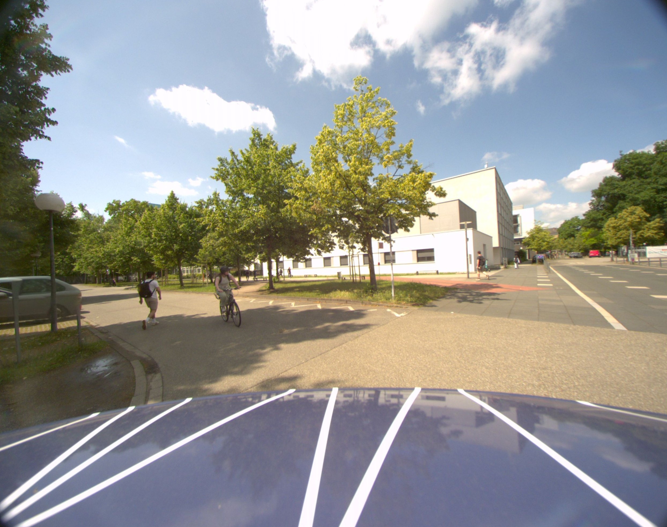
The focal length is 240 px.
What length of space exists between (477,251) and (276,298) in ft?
75.6

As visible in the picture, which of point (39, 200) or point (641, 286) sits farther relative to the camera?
point (641, 286)

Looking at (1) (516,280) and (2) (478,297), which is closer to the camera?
(2) (478,297)

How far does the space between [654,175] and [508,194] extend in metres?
20.7

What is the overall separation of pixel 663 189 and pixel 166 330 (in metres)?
69.1

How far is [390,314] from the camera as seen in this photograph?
7364mm

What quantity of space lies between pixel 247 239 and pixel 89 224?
46.4m

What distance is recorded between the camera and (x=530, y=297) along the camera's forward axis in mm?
9043

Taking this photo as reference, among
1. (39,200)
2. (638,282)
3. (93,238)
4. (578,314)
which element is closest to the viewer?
(578,314)

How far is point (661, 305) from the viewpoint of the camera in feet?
23.1

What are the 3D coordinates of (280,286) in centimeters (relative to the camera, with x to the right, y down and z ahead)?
(-428, 185, 1970)

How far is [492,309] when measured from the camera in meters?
7.36

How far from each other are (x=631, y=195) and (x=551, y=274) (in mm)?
41932

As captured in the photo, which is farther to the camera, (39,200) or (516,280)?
(516,280)

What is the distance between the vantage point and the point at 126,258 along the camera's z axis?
3091 centimetres

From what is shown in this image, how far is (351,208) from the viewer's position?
30.4ft

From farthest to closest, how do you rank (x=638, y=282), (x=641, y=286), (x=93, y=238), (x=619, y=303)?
1. (x=93, y=238)
2. (x=638, y=282)
3. (x=641, y=286)
4. (x=619, y=303)

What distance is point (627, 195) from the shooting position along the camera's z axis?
137ft

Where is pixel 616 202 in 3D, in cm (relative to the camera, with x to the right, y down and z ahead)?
(5684, -1231, 4845)

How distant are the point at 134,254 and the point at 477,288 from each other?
36.6m

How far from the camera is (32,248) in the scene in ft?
56.6

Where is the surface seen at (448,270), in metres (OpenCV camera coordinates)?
(12.41, 0.76, 25.98)

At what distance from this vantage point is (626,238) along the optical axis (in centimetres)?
2961
